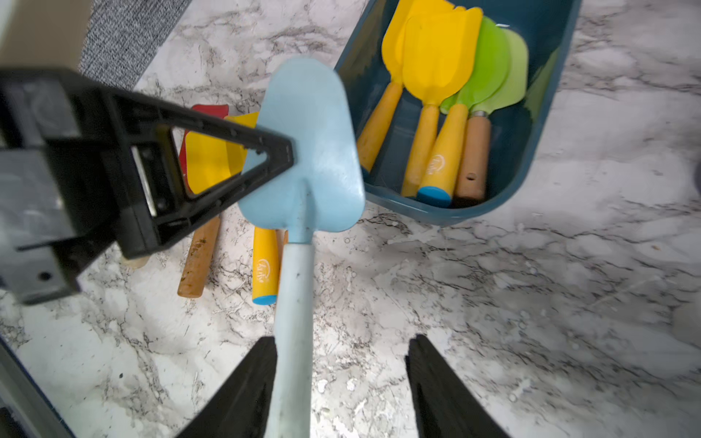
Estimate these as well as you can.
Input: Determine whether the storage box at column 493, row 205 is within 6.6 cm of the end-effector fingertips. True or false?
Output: false
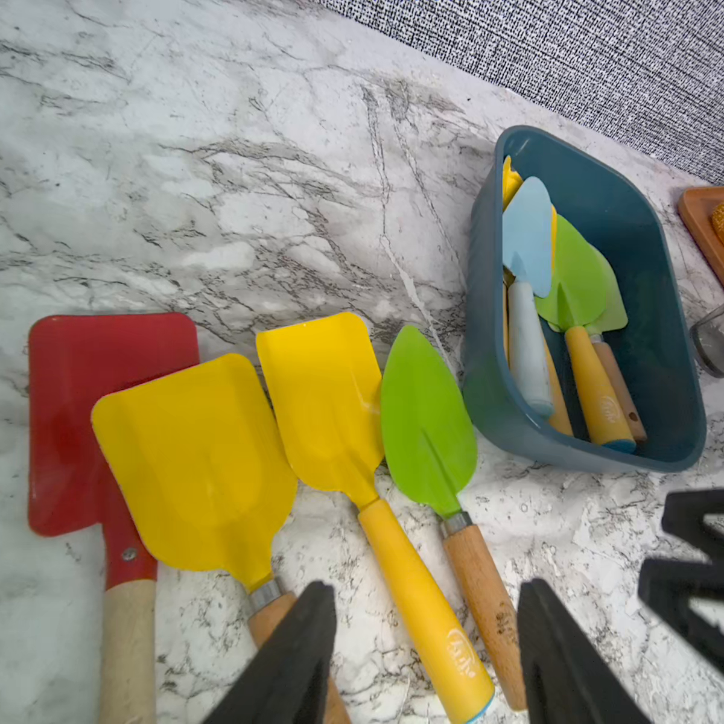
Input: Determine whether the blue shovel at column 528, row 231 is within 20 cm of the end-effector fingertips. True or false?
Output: false
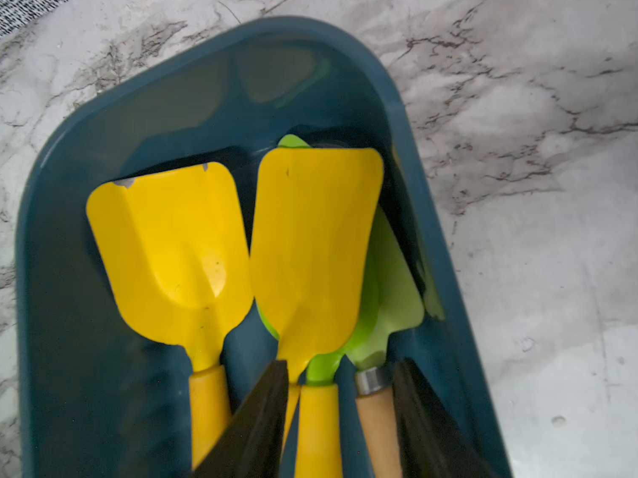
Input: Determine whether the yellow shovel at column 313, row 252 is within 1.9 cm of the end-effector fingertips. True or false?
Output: false
